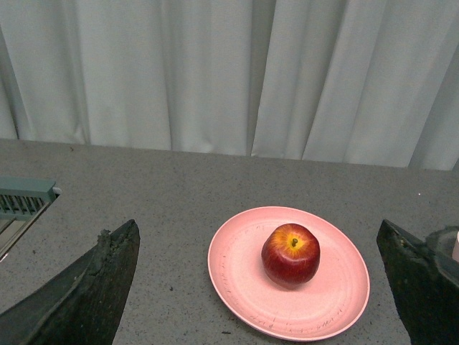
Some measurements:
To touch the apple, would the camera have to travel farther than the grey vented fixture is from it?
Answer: no
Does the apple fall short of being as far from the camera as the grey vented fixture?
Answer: yes
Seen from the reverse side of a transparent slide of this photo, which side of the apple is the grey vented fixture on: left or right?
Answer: right
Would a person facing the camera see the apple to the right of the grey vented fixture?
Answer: no
